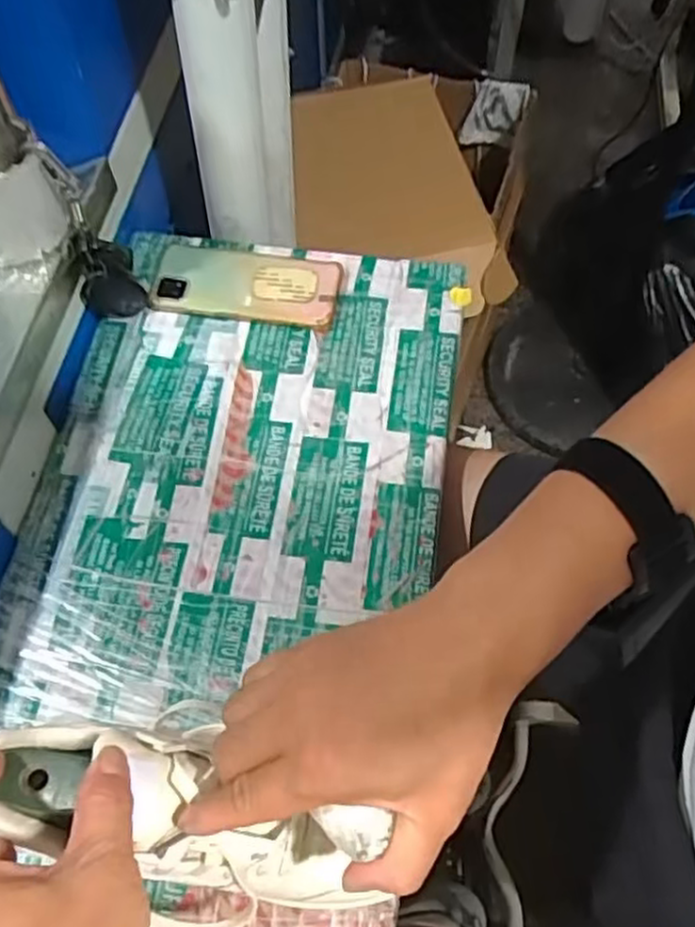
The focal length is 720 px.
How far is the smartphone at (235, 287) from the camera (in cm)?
65.9
